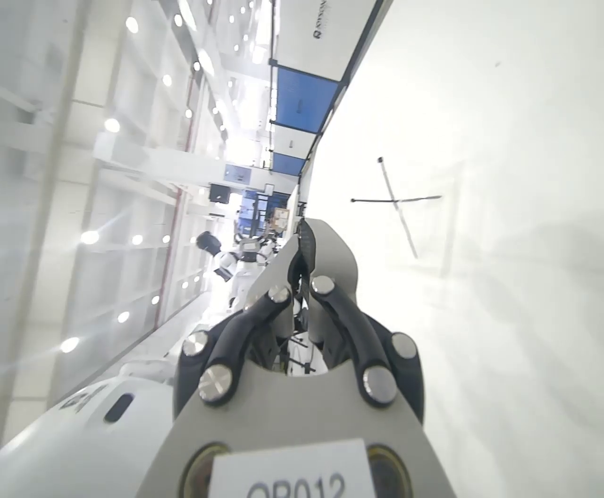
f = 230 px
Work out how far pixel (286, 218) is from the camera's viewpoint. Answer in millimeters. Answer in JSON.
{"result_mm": 2338}

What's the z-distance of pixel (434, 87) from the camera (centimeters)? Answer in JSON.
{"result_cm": 22.1}

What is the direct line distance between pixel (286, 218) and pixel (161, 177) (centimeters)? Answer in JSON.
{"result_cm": 504.3}

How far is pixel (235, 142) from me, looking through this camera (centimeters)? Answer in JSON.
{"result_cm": 663.6}

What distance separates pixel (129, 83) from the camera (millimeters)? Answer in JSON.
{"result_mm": 4849}

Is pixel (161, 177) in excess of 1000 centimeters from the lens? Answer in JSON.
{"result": false}

